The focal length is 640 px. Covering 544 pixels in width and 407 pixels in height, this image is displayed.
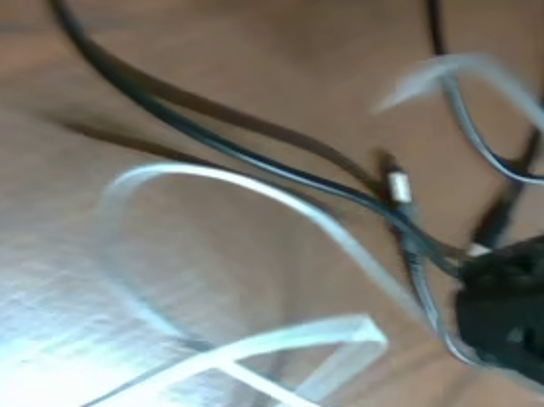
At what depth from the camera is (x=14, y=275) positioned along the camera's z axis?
0.663ft

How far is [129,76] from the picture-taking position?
208 mm

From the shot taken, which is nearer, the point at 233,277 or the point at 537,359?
the point at 537,359

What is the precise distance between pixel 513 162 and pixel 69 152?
0.190 m

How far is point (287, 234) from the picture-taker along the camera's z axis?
240 millimetres

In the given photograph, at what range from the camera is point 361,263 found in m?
0.256

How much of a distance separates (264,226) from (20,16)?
0.102 meters

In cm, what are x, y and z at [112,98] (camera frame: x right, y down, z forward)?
(-4.9, -3.2, 20.7)

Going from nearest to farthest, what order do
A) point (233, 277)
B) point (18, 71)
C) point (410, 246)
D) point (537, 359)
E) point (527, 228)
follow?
point (537, 359)
point (18, 71)
point (233, 277)
point (410, 246)
point (527, 228)

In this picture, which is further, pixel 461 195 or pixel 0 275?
pixel 461 195

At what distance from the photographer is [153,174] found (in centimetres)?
21.5

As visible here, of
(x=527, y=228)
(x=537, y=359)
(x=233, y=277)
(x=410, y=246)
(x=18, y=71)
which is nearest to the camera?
(x=537, y=359)

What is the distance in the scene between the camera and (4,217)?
0.652 feet

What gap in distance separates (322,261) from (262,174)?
1.73 inches

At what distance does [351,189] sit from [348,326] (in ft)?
0.187

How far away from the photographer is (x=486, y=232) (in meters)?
0.283

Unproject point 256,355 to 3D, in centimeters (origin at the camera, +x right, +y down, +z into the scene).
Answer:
(-0.6, 5.9, 24.2)

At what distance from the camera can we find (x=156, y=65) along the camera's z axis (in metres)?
0.211

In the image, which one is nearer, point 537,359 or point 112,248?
point 537,359

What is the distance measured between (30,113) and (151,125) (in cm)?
3.6

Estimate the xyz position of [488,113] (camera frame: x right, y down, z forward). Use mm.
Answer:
(95, -39, 273)

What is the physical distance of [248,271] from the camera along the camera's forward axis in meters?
0.236

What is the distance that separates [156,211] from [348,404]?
0.119 metres
